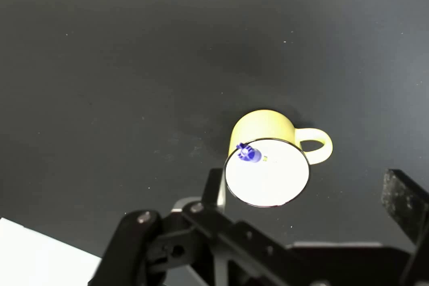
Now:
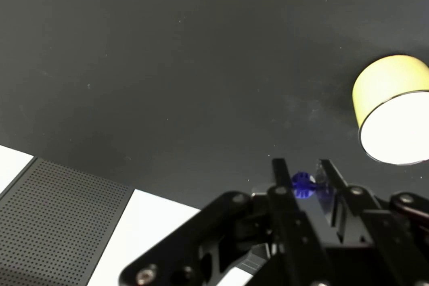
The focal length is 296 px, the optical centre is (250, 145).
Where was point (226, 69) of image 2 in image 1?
[111, 90]
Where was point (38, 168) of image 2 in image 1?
out of view
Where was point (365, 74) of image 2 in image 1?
[241, 120]
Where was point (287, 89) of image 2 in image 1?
[171, 122]
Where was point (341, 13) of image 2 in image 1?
[225, 63]
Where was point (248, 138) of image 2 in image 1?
[128, 166]
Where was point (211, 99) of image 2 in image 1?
[92, 117]
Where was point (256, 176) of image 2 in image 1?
[133, 209]
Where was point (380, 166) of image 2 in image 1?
[255, 212]
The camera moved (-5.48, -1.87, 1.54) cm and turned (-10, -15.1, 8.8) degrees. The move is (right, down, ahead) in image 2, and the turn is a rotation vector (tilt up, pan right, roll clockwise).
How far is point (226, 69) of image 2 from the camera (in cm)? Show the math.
Same point in image 1: (111, 90)
Lens distortion: small
With the camera's turn undone = (111, 90) rotated by (10, 15.1, -8.8) degrees = (184, 57)
Parallax in x = 184 - 226 = -42 px
Pixels from centre = 184 - 250 = -66 px
Depth = (focal length × move right - pixels from centre × move ahead) / parallax = (296 × (-5.48) - (-66) × 1.54) / (-42) = (-1622.08 - (-101.64)) / (-42) = -1520.44 / (-42) = 36.2 cm
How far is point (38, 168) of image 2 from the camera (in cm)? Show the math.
Same point in image 1: out of view, so can't triangulate
Depth ≈ 91.9 cm
